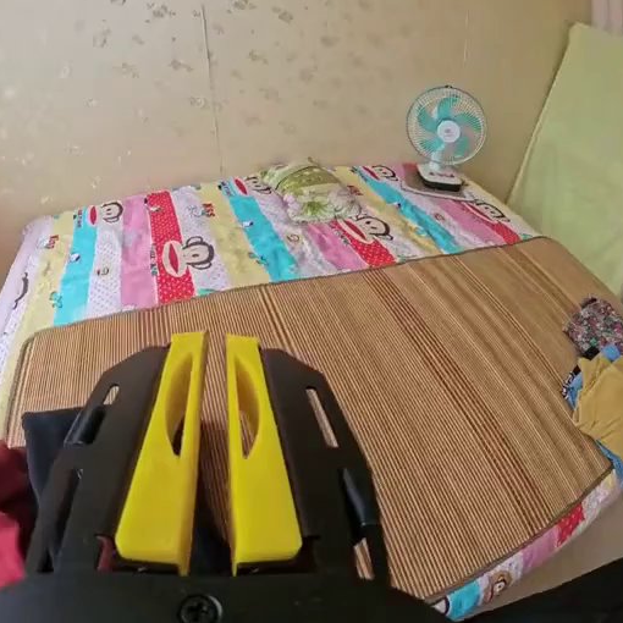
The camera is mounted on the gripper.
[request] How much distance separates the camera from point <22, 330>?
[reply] Maybe 0.754 m.
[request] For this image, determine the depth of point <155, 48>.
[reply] It's 1.016 m away.
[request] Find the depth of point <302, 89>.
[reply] The depth is 1.341 m.
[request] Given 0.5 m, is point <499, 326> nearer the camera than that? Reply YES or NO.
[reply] NO
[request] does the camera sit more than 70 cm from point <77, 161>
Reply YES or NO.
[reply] YES
